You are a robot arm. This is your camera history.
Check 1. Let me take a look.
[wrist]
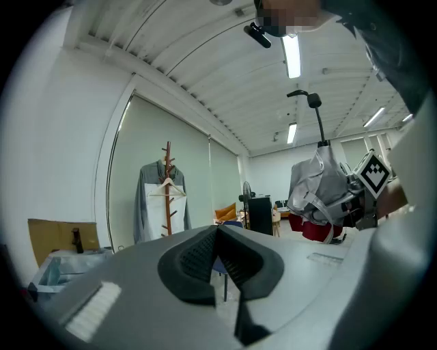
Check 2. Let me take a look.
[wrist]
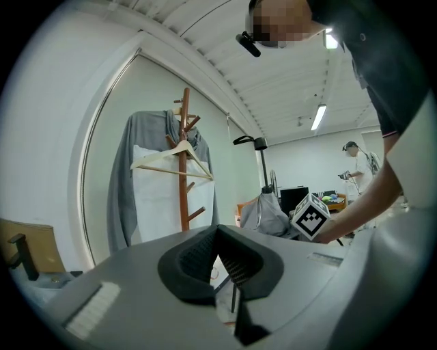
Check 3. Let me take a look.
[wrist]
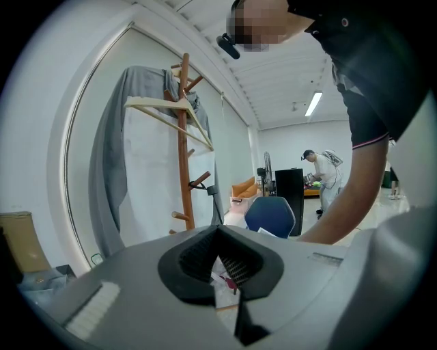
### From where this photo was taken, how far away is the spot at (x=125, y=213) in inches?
7.1

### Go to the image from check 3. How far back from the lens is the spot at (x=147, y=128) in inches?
10.4

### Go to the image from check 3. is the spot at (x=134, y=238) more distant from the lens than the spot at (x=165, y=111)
No

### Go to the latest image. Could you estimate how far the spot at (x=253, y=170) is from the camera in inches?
127.6

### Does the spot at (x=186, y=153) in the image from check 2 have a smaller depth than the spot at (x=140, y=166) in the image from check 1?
Yes

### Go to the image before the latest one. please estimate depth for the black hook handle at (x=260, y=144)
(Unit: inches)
10.8

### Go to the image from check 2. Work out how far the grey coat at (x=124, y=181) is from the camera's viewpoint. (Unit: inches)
9.4

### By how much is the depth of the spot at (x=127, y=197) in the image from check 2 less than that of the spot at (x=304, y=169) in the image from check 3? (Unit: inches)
111.2

